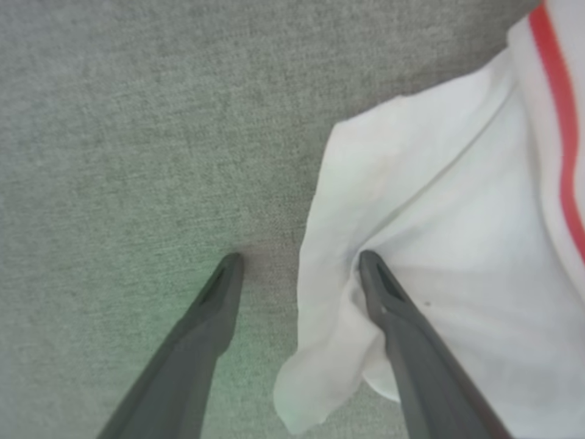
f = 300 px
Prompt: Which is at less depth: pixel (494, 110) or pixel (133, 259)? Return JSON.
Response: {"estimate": "pixel (494, 110)"}

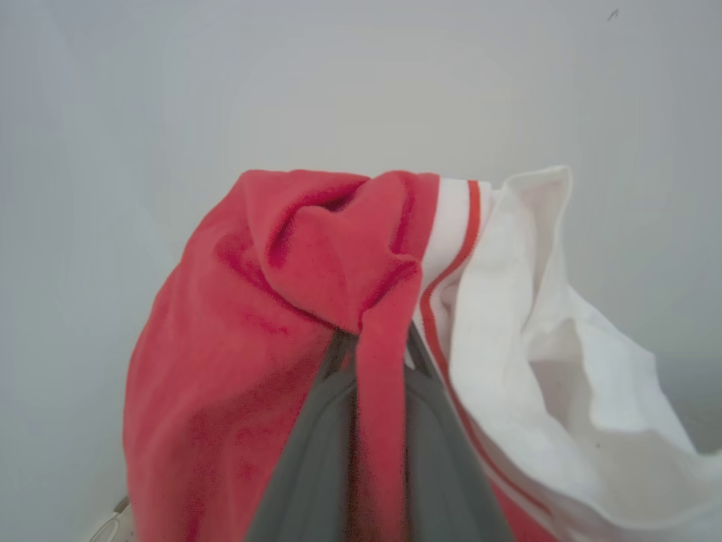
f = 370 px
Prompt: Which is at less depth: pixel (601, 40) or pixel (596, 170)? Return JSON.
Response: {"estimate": "pixel (601, 40)"}

